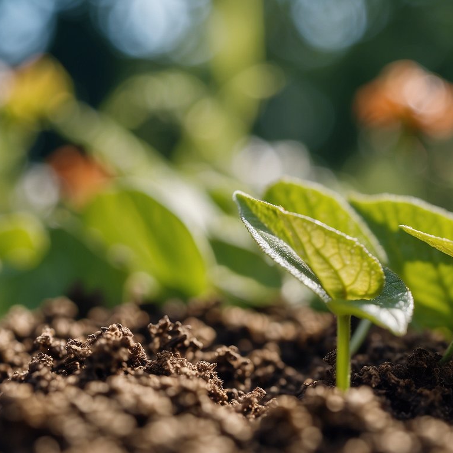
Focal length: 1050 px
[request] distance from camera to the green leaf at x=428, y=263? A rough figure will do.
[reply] That's 7 cm.
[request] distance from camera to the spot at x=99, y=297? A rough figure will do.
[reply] That's 9 cm.
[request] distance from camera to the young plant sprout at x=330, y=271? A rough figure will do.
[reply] That's 6 cm.
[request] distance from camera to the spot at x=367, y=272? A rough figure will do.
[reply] That's 6 cm.
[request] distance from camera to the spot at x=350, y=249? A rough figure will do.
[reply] That's 6 cm.
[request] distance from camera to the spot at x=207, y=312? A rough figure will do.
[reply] That's 8 cm.
